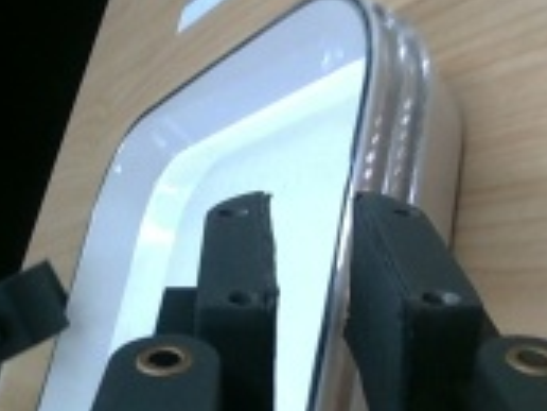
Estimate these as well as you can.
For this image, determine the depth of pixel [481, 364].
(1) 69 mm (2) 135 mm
1
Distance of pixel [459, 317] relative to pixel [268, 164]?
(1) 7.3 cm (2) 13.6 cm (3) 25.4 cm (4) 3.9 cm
2
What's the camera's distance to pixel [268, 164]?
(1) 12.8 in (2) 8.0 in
2
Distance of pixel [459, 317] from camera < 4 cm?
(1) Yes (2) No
2
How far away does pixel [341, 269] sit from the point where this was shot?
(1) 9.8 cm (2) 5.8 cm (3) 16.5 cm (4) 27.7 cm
1
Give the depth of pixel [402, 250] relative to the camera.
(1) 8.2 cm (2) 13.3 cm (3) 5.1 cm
1
